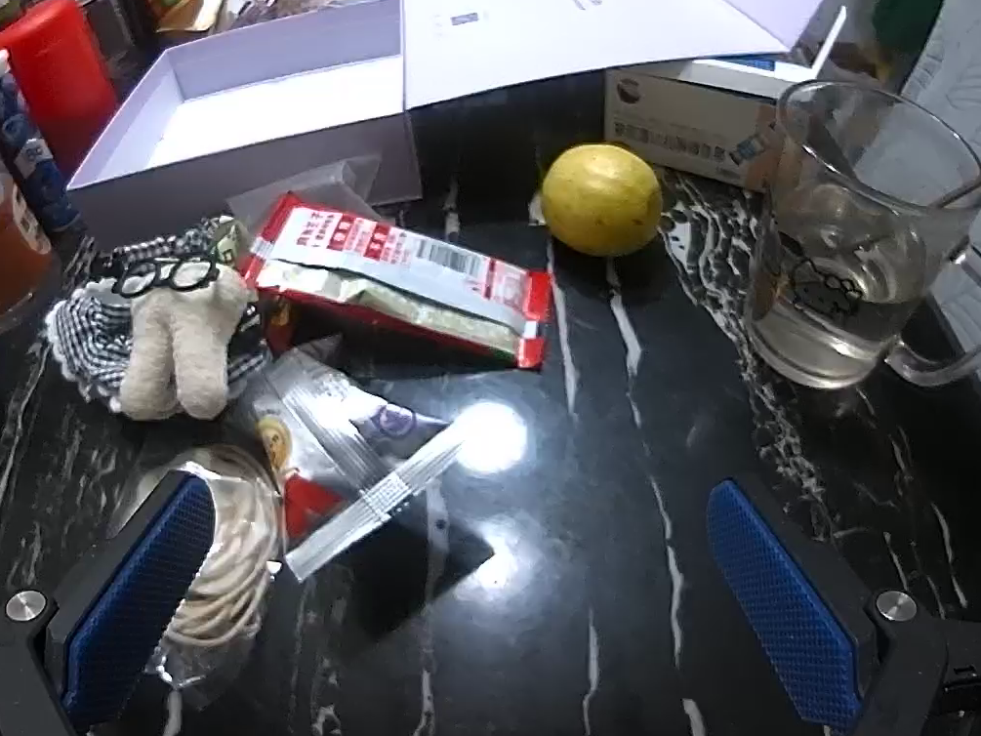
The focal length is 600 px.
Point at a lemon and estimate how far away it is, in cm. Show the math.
Location: (601, 199)
Edges: (553, 161), (650, 243)
Apparent size = √((650 - 553)² + (243 - 161)²) = 127 px
True size ≈ 6.0 cm
Depth = focal length · true size / apparent size = 600 · 6.0 / 127 = 28.3 cm
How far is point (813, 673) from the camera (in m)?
0.06
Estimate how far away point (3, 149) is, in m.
0.33
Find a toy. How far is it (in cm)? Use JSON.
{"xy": [177, 346], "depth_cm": 20.2}
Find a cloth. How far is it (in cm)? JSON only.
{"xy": [84, 331], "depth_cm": 24.7}
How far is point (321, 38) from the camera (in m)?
0.48
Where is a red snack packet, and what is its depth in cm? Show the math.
Location: (396, 297)
Edges: (255, 237), (546, 323)
Apparent size = √((546 - 255)² + (323 - 237)²) = 303 px
True size ≈ 13.9 cm
Depth = focal length · true size / apparent size = 600 · 13.9 / 303 = 27.5 cm
